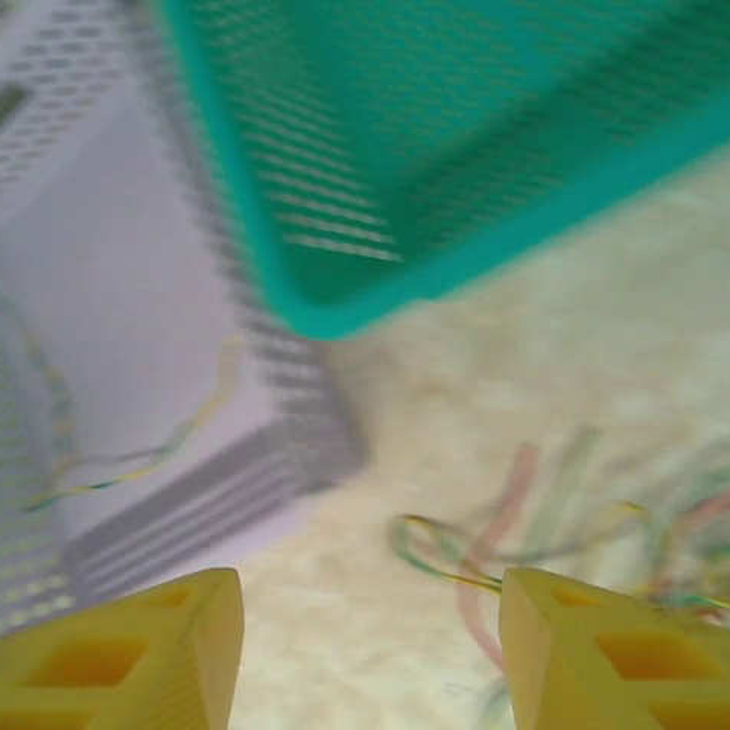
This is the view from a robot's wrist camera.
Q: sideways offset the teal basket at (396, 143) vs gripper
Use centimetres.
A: right 1.6
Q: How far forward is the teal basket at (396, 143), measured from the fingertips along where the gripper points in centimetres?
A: 27.5
